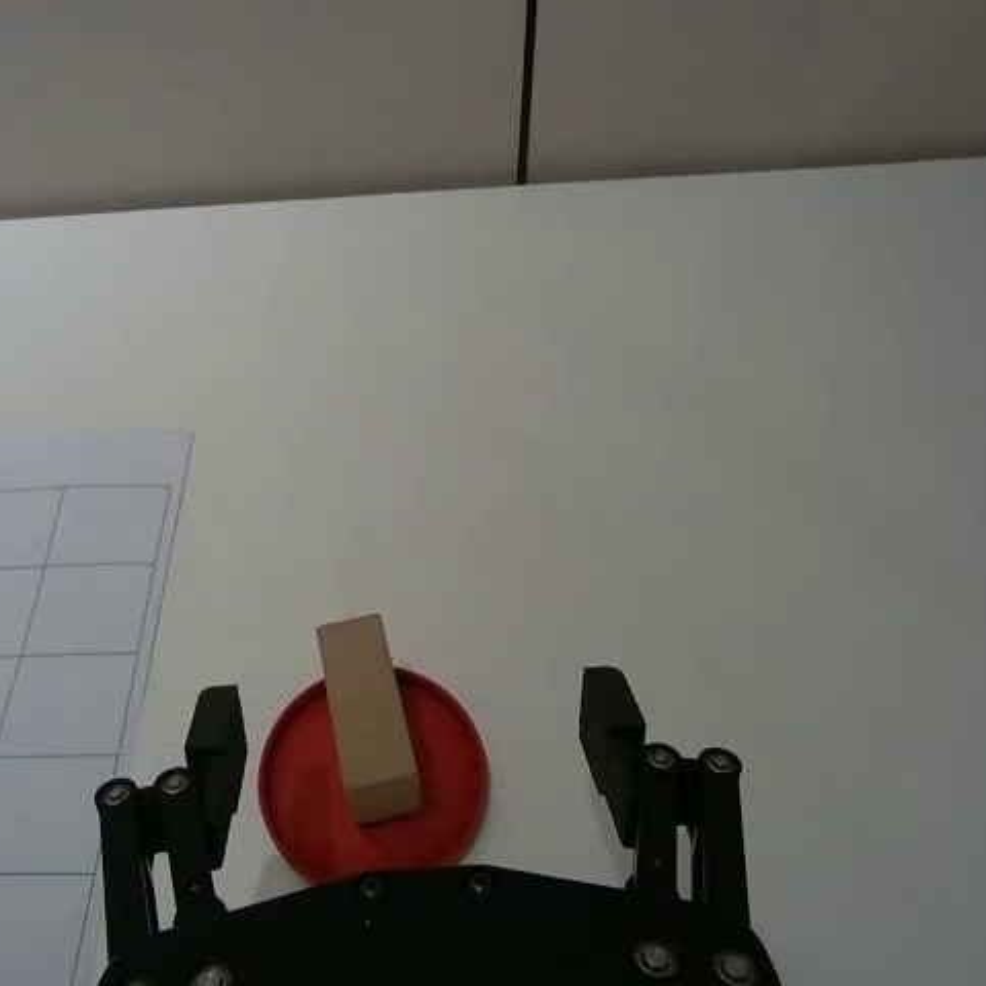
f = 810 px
(1) Guess the length of the stamp.
Solution: 5.7 cm
(2) the stamp how wide
Solution: 1.9 cm
(3) What's the depth of the stamp in this frame?
Solution: 21.2 cm
